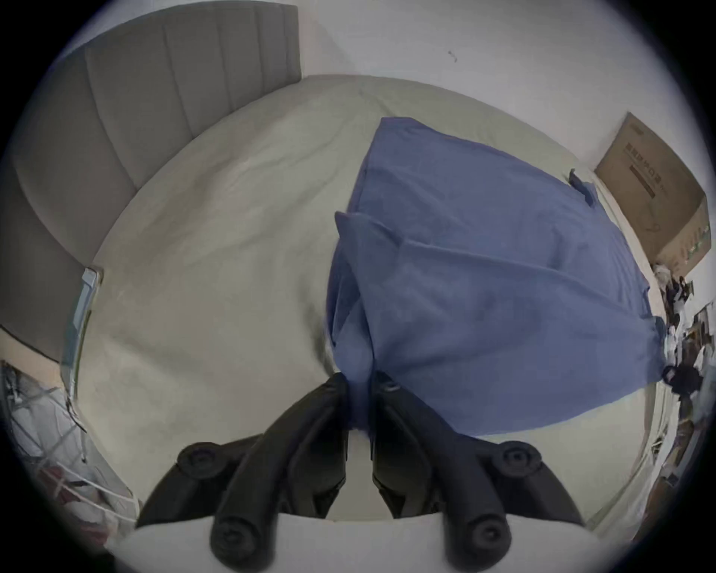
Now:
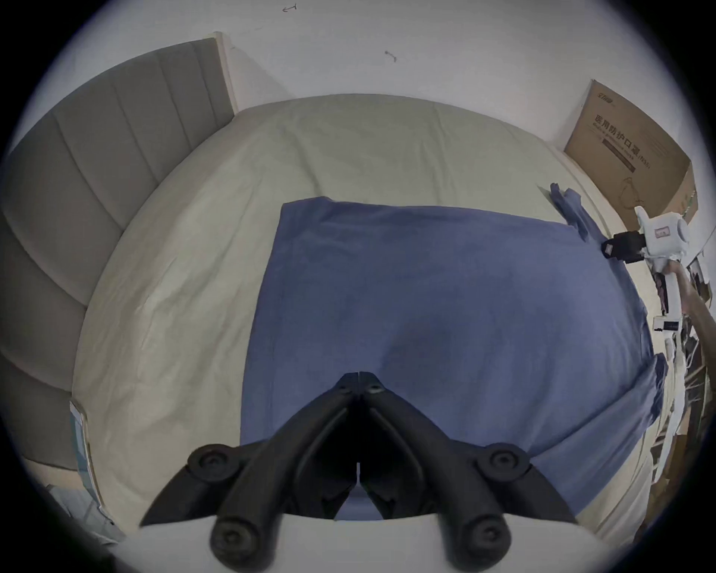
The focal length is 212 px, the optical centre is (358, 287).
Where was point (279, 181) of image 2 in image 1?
[370, 116]
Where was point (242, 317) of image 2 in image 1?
[350, 173]
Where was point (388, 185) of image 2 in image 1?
[456, 137]
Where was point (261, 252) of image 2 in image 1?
[364, 146]
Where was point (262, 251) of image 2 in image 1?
[365, 146]
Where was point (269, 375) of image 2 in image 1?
[375, 207]
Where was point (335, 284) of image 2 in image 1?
[426, 171]
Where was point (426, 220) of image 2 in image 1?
[485, 162]
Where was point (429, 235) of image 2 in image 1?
[487, 169]
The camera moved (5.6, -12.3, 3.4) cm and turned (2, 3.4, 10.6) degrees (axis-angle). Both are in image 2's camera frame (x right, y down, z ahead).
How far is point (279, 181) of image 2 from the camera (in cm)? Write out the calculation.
Match in image 1: (370, 116)
Lens distortion: too large to triangulate
Depth by eye ≈ 24.3 cm
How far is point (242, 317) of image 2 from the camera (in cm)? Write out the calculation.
Match in image 1: (350, 173)
Lens distortion: too large to triangulate
Depth by eye ≈ 15.5 cm
